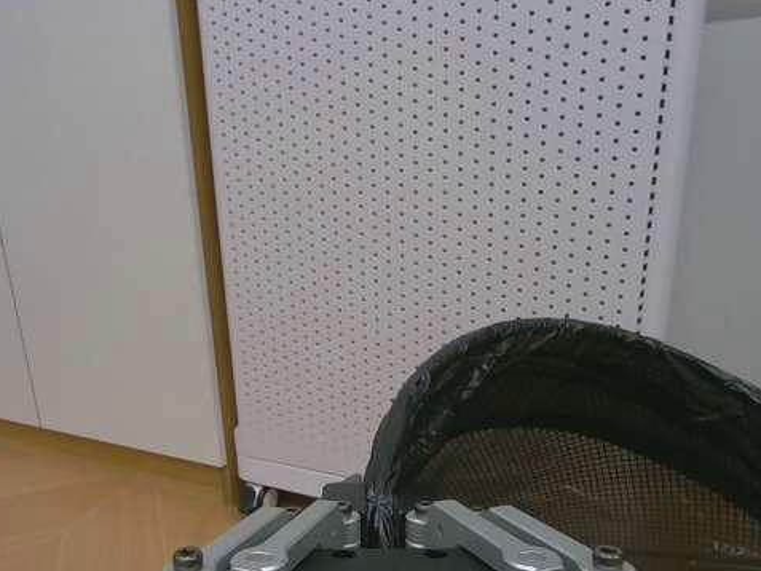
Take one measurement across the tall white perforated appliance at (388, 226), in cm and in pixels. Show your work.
Real size ≈ 53.0 cm
Edge pixels: (220, 226), (675, 226)
Apparent size = 675 - 220 = 455 px
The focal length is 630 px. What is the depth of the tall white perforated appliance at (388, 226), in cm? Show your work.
Distance from the camera = focal length · real size / apparent size = 630 · 53.0 / 455 = 73.4 cm
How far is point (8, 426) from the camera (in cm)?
122.2
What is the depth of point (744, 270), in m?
0.994
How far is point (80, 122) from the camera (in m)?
0.860
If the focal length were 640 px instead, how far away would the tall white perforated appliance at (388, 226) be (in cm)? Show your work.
Distance from the camera = focal length · real size / apparent size = 640 · 53.0 / 455 = 74.5 cm
